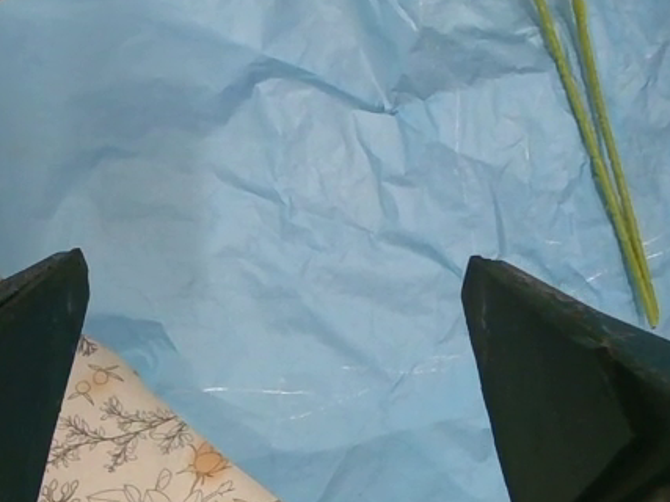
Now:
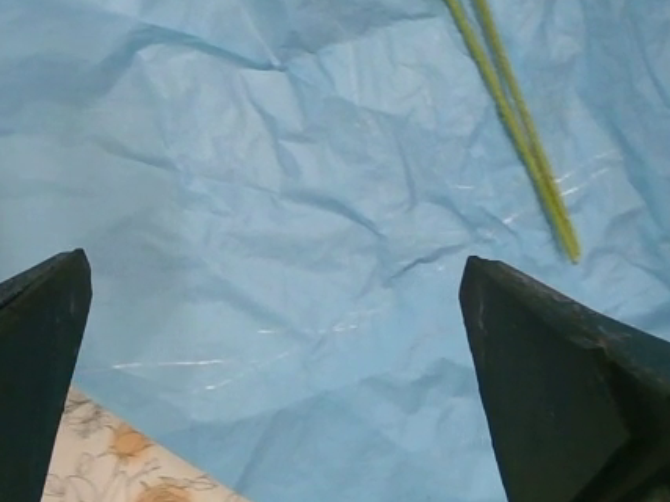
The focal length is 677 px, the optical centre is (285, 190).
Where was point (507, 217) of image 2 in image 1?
[591, 275]
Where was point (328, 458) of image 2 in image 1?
[398, 498]
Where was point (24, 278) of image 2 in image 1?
on the gripper
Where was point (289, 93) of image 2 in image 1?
[396, 136]
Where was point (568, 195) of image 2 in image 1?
[653, 258]
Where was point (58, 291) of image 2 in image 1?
on the gripper
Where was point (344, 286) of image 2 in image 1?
[428, 330]
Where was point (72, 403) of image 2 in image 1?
[158, 420]
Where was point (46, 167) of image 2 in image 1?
[162, 190]
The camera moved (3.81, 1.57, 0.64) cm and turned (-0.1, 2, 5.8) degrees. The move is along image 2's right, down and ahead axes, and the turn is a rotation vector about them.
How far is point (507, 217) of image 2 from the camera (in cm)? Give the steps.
Match in image 1: (591, 275)
Lens distortion: small
Corrected for the turn = (591, 275) rotated by (0.1, -2, -5.8) degrees = (570, 243)
Disparity in x = 570 - 507 = 63 px
Pixels from centre = 570 - 285 = 285 px
Depth = (focal length * move right - pixels from centre * move ahead) / disparity = (677 * 3.81 - 285 * 0.64) / 63 = (2579.37 - 182.4) / 63 = 2396.97 / 63 = 38.0 cm
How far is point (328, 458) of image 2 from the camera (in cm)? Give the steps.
Match in image 1: (398, 498)
Lens distortion: small
Corrected for the turn = (398, 498) rotated by (0.1, -2, -5.8) degrees = (404, 483)
Disparity in x = 404 - 328 = 76 px
Pixels from centre = 404 - 285 = 119 px
Depth = (focal length * move right - pixels from centre * move ahead) / disparity = (677 * 3.81 - 119 * 0.64) / 76 = (2579.37 - 76.16) / 76 = 2503.21 / 76 = 32.9 cm
